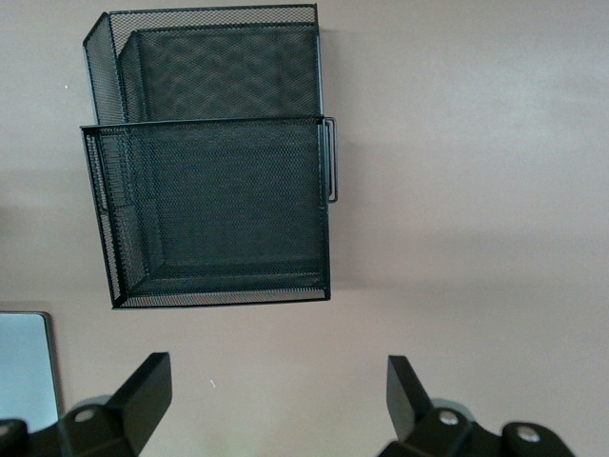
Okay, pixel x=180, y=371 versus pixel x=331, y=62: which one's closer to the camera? Pixel x=331, y=62.
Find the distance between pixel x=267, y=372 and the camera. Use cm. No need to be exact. Around 60 centimeters.
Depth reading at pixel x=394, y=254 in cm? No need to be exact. Around 56 centimeters.
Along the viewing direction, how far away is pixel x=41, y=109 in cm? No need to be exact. Around 51 centimeters.
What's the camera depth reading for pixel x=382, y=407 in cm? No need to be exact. Around 61 centimeters.
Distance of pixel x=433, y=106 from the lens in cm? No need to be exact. Around 51 centimeters.
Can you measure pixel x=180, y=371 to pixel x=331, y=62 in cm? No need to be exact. Around 53 centimeters.
